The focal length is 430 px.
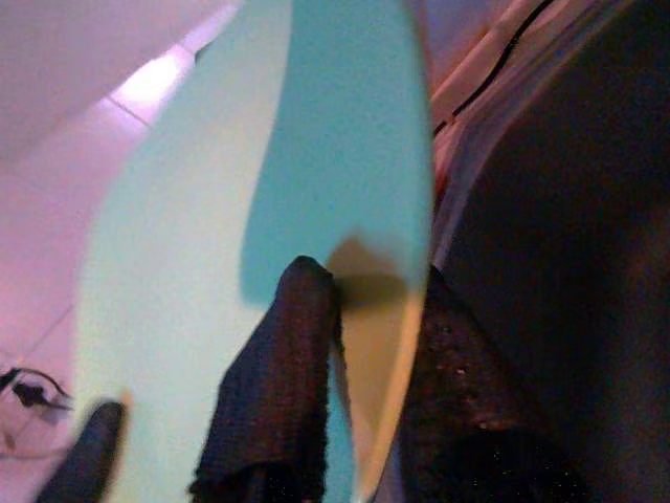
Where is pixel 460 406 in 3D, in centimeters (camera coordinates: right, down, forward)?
(1.8, 2.3, 5.9)

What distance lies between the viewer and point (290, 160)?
0.459ft

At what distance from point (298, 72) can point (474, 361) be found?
0.12 metres

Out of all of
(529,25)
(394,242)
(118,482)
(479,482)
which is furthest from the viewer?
(529,25)

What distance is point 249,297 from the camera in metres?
0.14

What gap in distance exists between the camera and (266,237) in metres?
0.14

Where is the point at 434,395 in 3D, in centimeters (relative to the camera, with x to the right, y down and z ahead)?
(1.5, 2.3, 6.2)

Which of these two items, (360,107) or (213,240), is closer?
(360,107)

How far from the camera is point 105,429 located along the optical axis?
18.5 cm

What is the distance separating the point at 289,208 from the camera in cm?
13.4

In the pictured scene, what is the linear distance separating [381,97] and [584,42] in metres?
0.30

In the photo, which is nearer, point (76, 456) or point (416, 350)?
point (416, 350)

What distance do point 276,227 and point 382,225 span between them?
58 millimetres

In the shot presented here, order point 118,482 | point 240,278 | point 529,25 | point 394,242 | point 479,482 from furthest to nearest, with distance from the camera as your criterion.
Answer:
point 529,25
point 118,482
point 240,278
point 394,242
point 479,482

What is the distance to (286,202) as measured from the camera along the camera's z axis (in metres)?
0.14

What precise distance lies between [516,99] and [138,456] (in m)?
0.38

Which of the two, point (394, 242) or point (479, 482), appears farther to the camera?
point (394, 242)

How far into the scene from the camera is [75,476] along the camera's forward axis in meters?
0.17

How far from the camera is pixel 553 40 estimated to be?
0.35m

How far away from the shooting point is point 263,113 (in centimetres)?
16.2

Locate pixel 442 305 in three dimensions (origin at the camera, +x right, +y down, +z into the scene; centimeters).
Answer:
(1.8, 1.1, 7.0)

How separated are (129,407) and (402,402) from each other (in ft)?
0.55

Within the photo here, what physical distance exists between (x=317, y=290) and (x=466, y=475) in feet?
0.12
